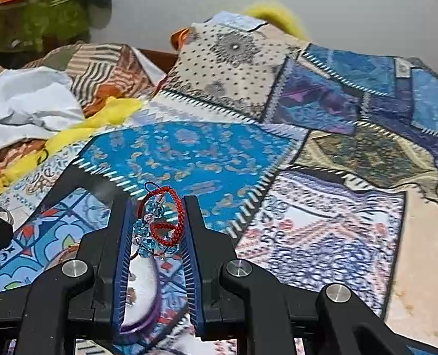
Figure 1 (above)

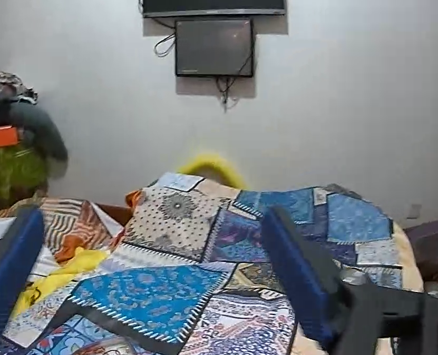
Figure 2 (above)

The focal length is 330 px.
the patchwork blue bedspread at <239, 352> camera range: 0.392 m
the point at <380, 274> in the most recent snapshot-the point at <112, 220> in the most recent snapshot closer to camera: The point at <380, 274> in the most recent snapshot
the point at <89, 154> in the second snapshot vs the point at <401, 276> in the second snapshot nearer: The point at <401, 276> in the second snapshot
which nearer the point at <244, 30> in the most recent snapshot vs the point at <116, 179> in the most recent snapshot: The point at <244, 30> in the most recent snapshot
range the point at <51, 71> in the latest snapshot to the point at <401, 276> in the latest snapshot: 1.945 m
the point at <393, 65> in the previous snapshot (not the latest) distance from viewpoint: 0.737 m
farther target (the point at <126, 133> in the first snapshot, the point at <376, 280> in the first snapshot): The point at <126, 133> in the first snapshot
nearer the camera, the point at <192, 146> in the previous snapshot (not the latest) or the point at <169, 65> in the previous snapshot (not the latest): The point at <192, 146> in the previous snapshot (not the latest)
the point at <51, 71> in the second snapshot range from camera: 1.669 m
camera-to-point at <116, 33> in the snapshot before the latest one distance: 1.623 m
